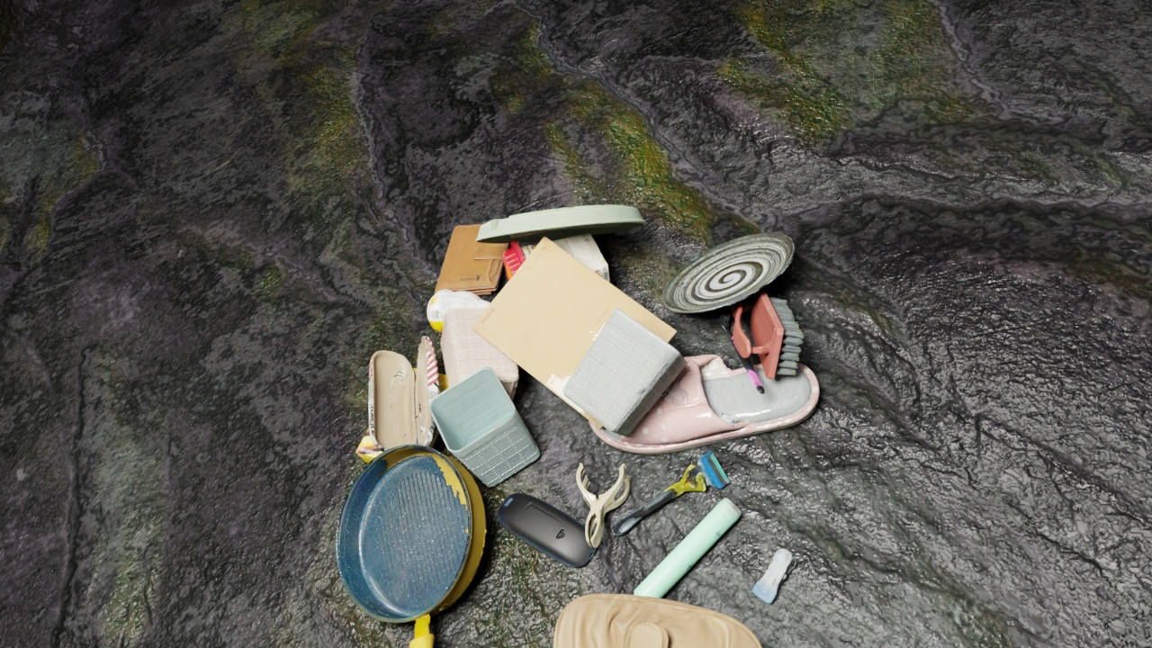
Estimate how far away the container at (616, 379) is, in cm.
93.4
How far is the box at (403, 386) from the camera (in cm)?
105.4
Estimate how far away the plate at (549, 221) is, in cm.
111.5
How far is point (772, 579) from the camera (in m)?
0.828
